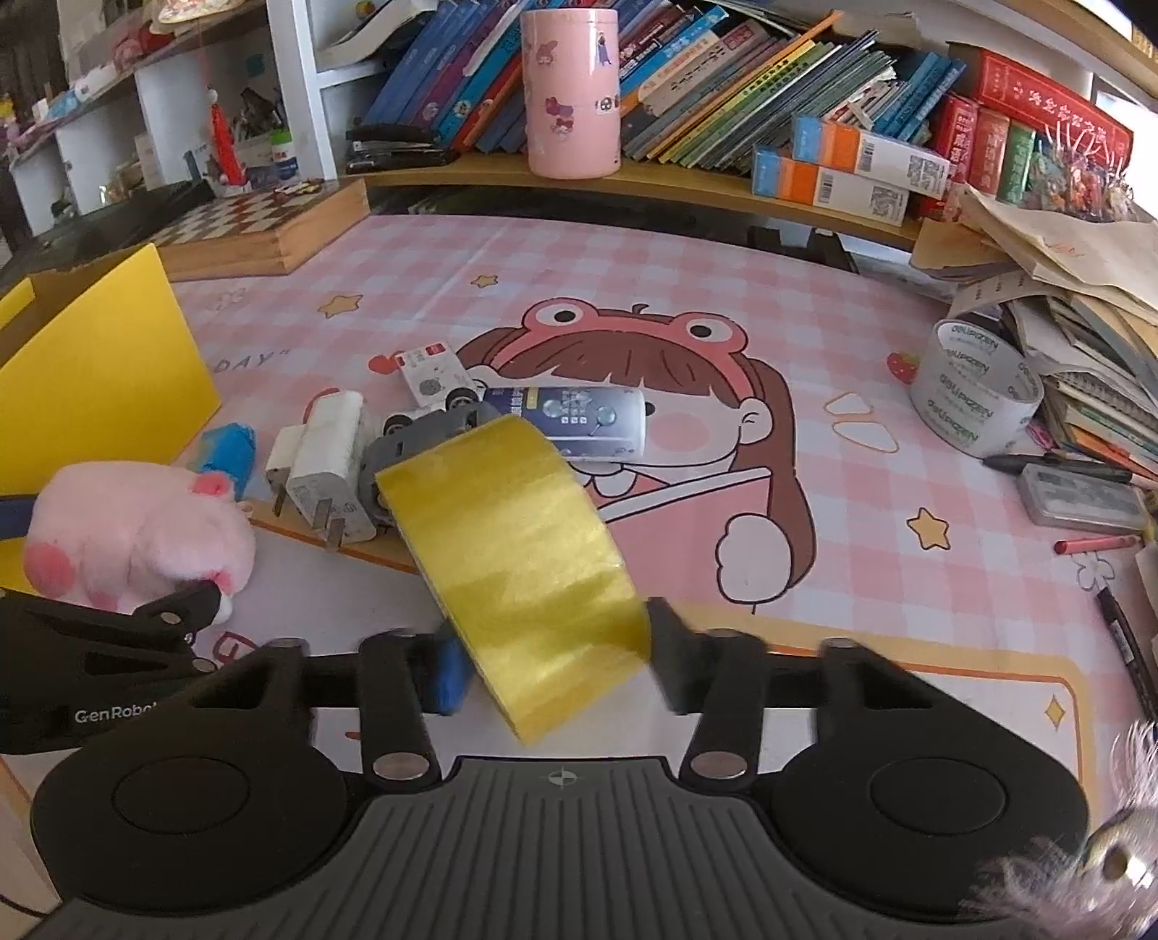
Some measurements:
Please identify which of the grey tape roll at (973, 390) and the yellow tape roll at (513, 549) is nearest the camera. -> Going with the yellow tape roll.
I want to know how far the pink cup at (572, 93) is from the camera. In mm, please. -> It's roughly 366 mm from the lens.
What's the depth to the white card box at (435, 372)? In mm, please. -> Its depth is about 274 mm.
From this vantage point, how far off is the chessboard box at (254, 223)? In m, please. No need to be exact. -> I'd estimate 0.40 m.
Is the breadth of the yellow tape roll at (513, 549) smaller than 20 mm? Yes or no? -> no
